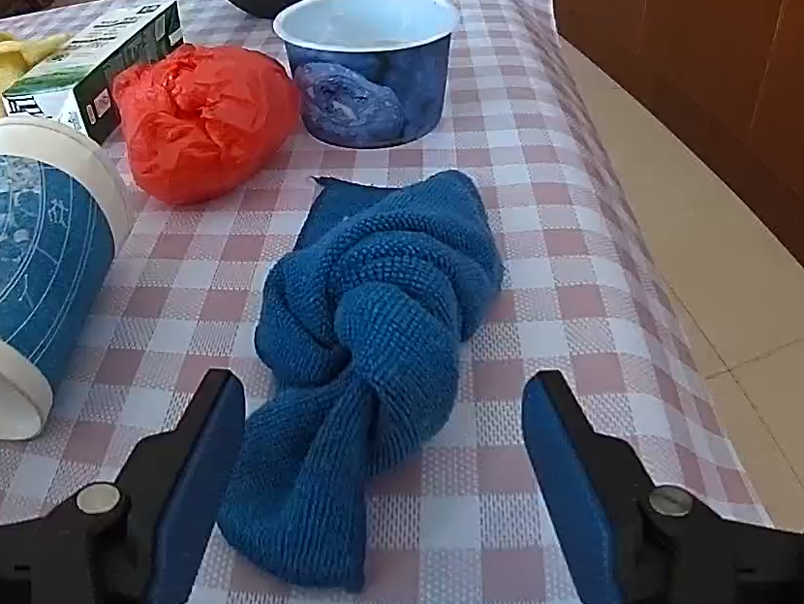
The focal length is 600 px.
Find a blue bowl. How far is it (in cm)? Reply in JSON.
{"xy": [368, 64], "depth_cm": 23.1}
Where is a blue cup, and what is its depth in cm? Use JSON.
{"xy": [5, 275], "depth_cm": 13.4}
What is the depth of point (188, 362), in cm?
17.2
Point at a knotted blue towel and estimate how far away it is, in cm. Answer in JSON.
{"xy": [374, 335], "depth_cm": 12.9}
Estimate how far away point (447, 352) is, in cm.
13.3
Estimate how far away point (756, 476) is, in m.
0.555
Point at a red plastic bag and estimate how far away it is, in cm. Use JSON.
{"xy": [203, 121], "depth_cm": 21.9}
